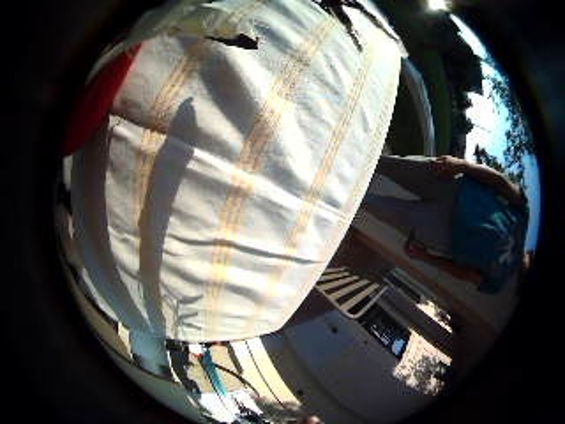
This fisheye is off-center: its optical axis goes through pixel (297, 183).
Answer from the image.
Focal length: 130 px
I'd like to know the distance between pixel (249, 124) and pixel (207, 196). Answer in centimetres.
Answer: 5.4
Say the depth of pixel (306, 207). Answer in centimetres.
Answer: 12.3
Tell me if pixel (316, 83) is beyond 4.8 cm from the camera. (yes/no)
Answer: Yes
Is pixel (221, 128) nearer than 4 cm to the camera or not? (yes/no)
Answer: No
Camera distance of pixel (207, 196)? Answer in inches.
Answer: 3.0
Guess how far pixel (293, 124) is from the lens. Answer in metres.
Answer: 0.089
